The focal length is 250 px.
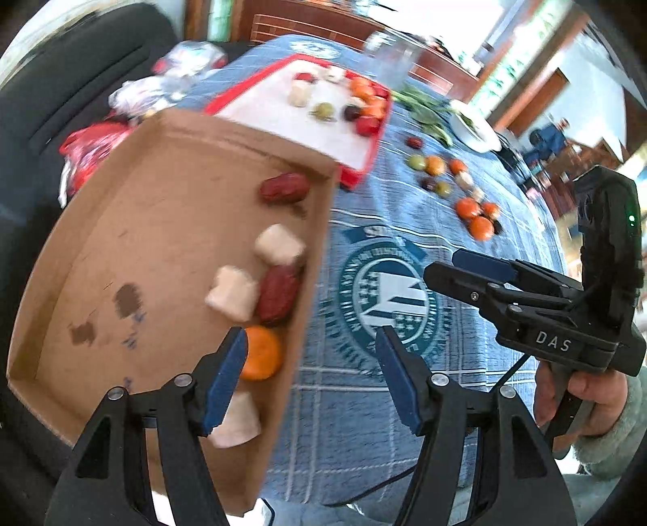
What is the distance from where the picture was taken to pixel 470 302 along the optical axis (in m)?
0.12

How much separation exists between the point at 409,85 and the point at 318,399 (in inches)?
24.08

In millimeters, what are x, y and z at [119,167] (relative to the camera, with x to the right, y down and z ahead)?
(-181, -93, 170)

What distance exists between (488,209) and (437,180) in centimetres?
10.3

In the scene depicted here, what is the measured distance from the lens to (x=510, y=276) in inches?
5.90

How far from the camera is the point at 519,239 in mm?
355

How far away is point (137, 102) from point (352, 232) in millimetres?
772

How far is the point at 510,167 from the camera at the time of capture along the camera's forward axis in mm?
466

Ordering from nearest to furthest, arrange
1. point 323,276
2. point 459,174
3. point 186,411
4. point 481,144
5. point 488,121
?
point 186,411 → point 323,276 → point 459,174 → point 481,144 → point 488,121

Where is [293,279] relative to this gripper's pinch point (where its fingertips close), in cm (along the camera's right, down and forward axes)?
(-1.2, -2.5, 4.7)

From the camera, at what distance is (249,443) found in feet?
0.45

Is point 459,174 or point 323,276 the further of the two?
point 459,174

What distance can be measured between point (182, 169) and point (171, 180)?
0.69 inches

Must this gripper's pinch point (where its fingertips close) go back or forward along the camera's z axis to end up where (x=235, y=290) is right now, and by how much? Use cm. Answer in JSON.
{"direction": "forward", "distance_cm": 2.6}

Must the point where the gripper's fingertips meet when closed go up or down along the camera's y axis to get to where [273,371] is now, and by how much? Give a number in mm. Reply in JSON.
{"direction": "down", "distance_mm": 32}

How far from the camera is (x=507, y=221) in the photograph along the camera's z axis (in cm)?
36.4

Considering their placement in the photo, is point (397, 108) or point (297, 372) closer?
point (297, 372)

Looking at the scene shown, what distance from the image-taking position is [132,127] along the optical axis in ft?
1.68

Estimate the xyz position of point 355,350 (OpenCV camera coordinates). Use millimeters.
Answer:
(37, 71, 197)

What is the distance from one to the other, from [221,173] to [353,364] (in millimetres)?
214

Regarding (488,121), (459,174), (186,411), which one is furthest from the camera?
(488,121)

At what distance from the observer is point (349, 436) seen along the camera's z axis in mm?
163

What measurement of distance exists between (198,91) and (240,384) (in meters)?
0.37

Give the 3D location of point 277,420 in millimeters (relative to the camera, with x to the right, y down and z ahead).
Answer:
(-20, 91, 126)

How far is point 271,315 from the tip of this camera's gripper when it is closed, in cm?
4.6

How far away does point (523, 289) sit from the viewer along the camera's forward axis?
14.2 centimetres

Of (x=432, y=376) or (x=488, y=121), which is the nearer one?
(x=432, y=376)
